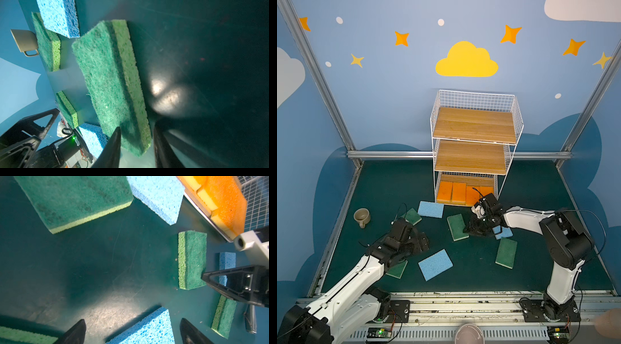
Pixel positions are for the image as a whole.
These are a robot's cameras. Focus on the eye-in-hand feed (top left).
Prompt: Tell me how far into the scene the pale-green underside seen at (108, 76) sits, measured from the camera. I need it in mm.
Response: The depth is 79 mm.

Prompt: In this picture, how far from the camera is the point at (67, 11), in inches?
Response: The depth is 4.4 in.

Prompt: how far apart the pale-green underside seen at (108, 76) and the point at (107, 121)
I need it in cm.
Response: Best guess: 5.6 cm.

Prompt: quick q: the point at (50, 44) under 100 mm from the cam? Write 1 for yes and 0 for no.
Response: 0

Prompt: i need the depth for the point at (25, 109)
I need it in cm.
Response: I'd say 48.6 cm.

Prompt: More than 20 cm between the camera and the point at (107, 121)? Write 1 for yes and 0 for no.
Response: 0

